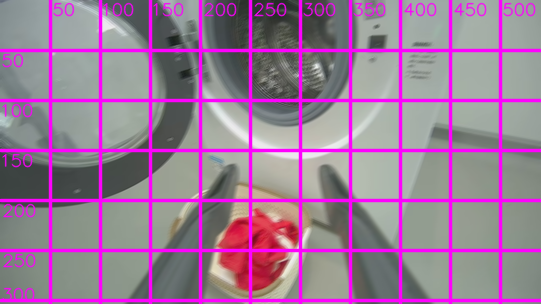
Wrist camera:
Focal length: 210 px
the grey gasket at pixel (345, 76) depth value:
13.7 in
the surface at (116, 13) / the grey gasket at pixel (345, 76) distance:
16.9 in
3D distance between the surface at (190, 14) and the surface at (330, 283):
27.9 in
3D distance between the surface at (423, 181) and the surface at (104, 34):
36.9 in
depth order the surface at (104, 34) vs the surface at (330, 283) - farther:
The surface at (330, 283)
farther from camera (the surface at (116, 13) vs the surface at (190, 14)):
The surface at (190, 14)
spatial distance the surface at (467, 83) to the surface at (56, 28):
43.8 in
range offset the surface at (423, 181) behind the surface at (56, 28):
16.0 in
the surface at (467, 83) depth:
27.3 in
